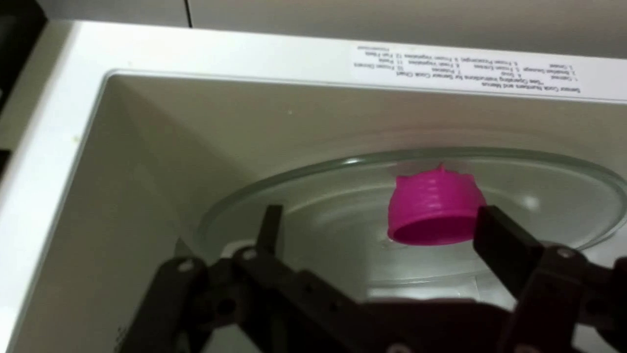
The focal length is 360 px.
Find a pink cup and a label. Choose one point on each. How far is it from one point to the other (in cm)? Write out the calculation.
Pink cup: at (436, 201), depth ≈ 19.3 cm
Label: at (403, 65), depth ≈ 18.6 cm
Gap across the image ≈ 7.4 cm
Depth gap = 19.3 - 18.6 = 0.7 cm
Distance = √(gap across the image² + depth gap²) = √(7.4² + 0.7²) = 7.4 cm
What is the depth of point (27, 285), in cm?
12.5
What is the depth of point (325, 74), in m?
0.18
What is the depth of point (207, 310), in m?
0.11
